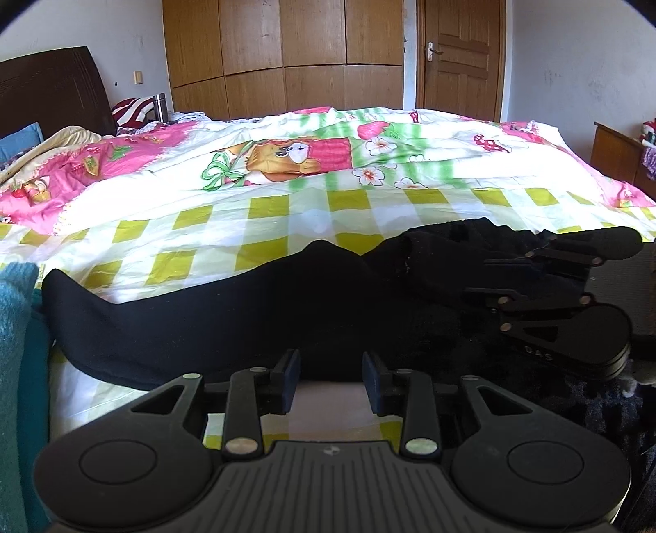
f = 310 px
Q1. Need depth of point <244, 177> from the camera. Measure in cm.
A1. about 48 cm

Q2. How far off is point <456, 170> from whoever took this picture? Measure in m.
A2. about 0.47 m

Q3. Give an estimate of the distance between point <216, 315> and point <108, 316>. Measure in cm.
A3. about 11 cm

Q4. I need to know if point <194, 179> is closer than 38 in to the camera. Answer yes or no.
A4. yes

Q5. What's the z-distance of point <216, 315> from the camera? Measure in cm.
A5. about 24 cm

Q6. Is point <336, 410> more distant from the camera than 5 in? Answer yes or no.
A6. yes

